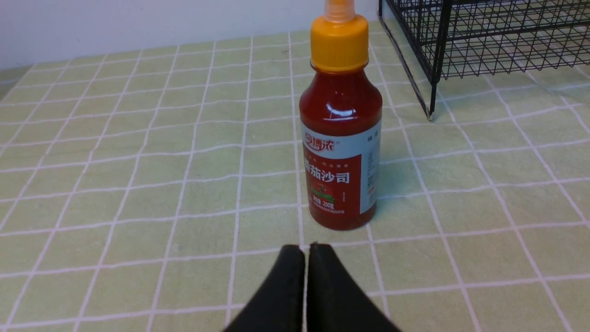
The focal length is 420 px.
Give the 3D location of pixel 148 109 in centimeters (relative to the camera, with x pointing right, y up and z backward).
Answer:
(-15.6, 6.6, -44.0)

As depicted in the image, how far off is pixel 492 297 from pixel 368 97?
139mm

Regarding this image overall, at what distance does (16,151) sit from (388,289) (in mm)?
372

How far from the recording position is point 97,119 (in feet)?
1.432

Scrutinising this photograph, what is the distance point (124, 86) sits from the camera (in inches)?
18.95

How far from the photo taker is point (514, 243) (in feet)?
0.897

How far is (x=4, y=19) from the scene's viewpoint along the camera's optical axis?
510mm

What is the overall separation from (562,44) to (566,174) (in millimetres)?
215

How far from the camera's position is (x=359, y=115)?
0.233 m

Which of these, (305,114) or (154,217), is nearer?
(305,114)

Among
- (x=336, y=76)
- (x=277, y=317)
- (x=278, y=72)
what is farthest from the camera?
(x=278, y=72)

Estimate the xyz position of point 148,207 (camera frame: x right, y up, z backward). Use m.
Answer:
(-0.118, -0.029, -0.331)

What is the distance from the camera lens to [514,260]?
0.264 metres

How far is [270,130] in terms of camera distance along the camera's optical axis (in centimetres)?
39.1

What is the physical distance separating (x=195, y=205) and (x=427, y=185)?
181 millimetres

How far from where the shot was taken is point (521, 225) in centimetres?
28.2

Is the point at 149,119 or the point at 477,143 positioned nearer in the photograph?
the point at 477,143

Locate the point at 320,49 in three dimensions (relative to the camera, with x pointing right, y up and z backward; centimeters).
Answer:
(1.2, 6.4, -21.7)

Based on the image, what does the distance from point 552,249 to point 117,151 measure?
360mm

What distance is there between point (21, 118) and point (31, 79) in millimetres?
94

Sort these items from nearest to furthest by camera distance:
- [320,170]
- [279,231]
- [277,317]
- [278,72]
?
[277,317] < [320,170] < [279,231] < [278,72]

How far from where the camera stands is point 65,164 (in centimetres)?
38.3
